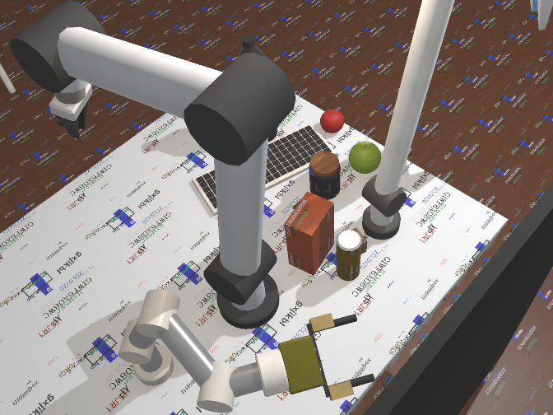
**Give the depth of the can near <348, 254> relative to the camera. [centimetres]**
124 centimetres

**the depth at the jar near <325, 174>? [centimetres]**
139 centimetres

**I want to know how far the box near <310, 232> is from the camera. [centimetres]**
122 centimetres

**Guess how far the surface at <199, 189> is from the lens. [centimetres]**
151 centimetres

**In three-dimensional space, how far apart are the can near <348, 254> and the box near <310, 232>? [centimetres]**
9 centimetres

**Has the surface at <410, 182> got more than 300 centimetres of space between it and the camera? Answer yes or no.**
no

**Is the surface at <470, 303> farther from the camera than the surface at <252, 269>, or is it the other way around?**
the surface at <252, 269>

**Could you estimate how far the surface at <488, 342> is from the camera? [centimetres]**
115 centimetres

